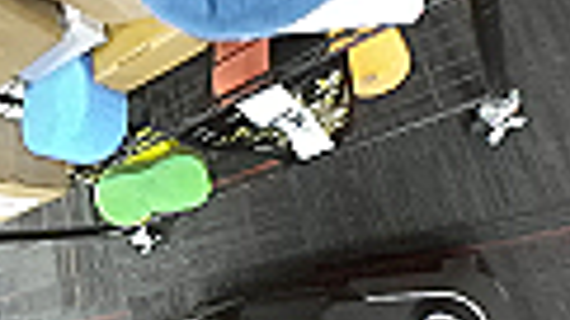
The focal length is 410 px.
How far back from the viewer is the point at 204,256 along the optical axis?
43.03 inches

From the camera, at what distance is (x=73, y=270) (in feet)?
4.36

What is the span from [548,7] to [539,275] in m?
0.48

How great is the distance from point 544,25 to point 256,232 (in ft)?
2.35

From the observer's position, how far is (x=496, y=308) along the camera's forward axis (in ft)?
2.11

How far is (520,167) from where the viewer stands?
805 millimetres

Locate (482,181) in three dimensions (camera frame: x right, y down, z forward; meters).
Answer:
(0.371, 0.042, 0.828)

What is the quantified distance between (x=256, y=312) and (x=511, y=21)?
0.72 meters

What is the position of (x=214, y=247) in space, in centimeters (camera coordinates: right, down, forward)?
(-19.1, 23.5, 108.4)

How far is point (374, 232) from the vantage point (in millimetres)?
906

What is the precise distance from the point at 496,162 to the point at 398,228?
0.22 metres

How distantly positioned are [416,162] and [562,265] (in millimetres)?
301

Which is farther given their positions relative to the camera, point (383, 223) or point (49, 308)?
point (49, 308)

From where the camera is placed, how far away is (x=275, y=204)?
3.336 feet

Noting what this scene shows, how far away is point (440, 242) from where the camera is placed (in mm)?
848

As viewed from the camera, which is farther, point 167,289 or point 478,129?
point 167,289

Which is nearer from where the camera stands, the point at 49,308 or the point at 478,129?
the point at 478,129

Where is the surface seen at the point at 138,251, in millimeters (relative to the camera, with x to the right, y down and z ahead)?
(-417, 263, 1123)

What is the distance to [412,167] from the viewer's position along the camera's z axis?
887mm

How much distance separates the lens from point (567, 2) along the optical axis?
0.80 metres

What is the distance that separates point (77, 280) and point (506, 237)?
1.25m
